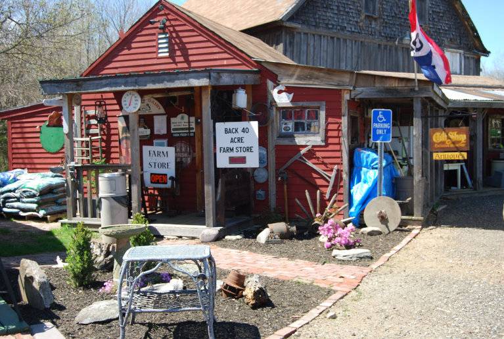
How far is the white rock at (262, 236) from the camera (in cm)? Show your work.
Endpoints: (256, 241), (270, 229)
Real span ≈ 31.9 cm
Span in pixels = √((270 − 256)² + (241 − 229)²) = 18 px
Focal length ≈ 530 px
Distance = focal length × real span / span in pixels = 530 × 31.9 / 18 = 939.3 cm
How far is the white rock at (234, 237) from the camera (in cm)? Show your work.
Endpoints: (224, 238), (244, 237)
Real span ≈ 36.1 cm
Span in pixels = √((244 − 224)² + (238 − 237)²) = 20 px
Distance = focal length × real span / span in pixels = 530 × 36.1 / 20 = 956.6 cm
